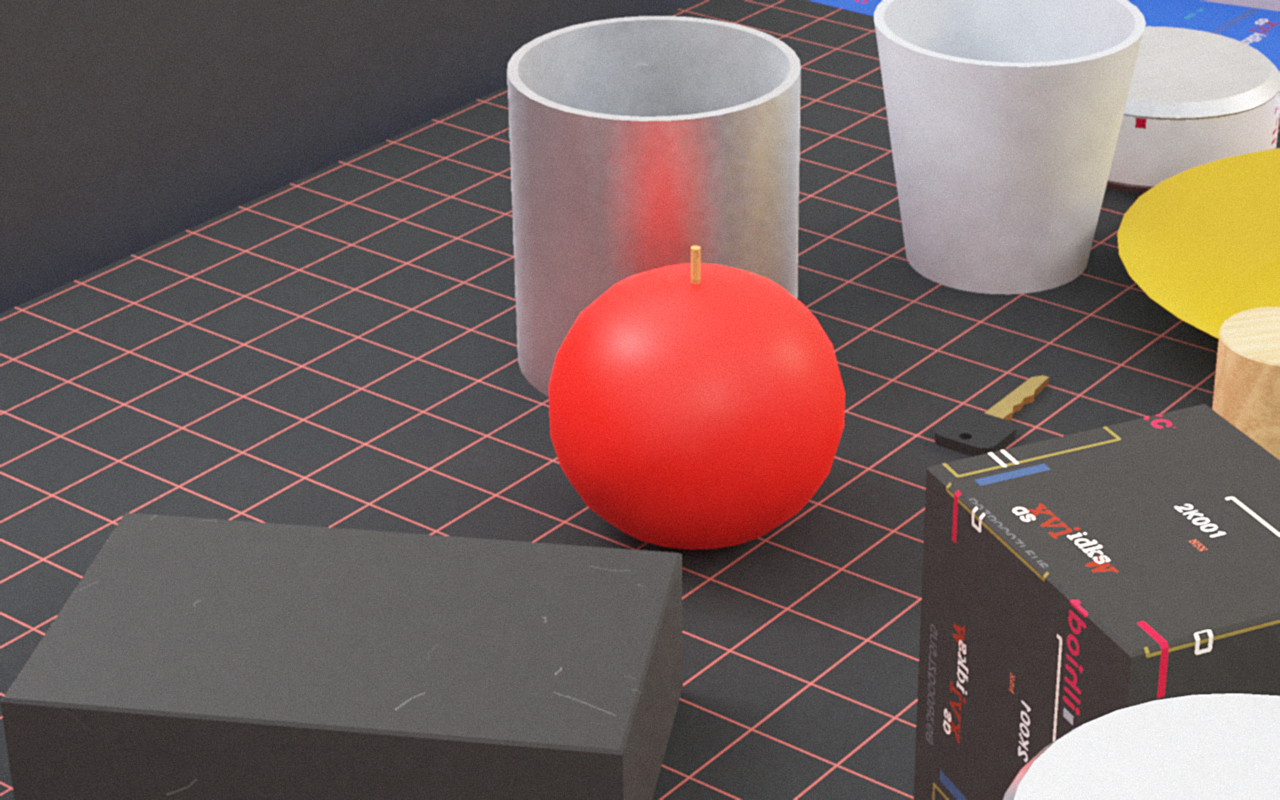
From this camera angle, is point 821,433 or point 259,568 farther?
point 821,433

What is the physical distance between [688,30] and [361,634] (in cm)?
28.3

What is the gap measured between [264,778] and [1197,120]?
47.1 cm

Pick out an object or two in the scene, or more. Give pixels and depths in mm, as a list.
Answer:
- cup (1004, 132): 869 mm

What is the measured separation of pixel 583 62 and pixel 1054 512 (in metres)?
0.361

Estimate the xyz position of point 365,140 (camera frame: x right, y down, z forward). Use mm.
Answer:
(-106, -100, 1062)

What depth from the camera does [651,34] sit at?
863 millimetres

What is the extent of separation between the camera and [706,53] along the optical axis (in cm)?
86.3

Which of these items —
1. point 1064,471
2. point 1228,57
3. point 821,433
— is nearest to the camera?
point 1064,471

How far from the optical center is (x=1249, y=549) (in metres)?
0.524

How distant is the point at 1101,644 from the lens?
0.502 m

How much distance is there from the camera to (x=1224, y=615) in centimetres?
50.3

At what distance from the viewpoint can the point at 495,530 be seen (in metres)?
0.773

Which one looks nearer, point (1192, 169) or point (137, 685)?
point (137, 685)

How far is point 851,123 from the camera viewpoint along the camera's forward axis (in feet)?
3.409

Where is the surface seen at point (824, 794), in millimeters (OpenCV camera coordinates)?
(44, 94, 660)

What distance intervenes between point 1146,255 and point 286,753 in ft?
1.235

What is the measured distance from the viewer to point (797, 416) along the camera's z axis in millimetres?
727
